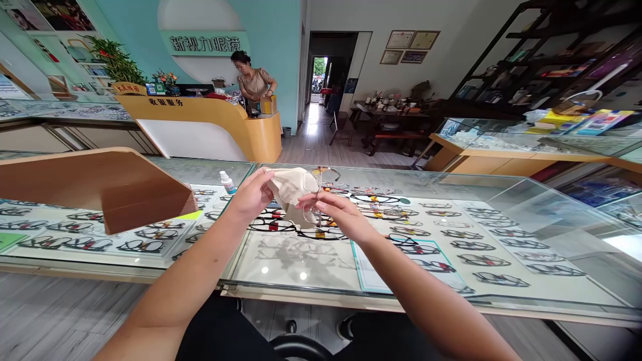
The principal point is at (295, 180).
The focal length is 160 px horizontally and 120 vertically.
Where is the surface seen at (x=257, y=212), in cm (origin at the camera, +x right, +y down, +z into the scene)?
(-7.3, 8.3, 30.3)

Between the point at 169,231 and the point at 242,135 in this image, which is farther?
the point at 242,135

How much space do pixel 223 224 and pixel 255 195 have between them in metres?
0.083

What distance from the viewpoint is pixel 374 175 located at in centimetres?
97.2

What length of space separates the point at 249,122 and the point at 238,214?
1.853 metres

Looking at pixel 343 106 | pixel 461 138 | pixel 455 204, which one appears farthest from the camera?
pixel 343 106

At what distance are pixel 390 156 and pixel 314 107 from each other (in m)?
5.957

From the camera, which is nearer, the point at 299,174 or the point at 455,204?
the point at 299,174

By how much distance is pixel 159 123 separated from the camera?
72.35 inches

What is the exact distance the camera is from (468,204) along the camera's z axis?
31.73 inches

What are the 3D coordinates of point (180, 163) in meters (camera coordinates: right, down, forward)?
(-0.788, -0.154, 1.074)

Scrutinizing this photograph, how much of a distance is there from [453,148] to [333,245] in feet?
7.033

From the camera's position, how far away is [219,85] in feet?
8.747

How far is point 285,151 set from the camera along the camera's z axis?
2.571m

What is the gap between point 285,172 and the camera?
0.290 m

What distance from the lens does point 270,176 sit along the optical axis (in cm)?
28.3

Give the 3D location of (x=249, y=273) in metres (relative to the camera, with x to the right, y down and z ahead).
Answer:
(-0.143, 0.390, 0.490)

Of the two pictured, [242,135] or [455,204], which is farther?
[242,135]

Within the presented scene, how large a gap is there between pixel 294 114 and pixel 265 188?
3225 millimetres

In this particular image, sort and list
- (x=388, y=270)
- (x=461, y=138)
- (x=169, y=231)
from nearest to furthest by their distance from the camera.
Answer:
(x=388, y=270)
(x=169, y=231)
(x=461, y=138)

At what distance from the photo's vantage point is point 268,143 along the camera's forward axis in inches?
77.04

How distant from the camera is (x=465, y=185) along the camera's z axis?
95.2cm

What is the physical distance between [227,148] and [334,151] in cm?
176.4
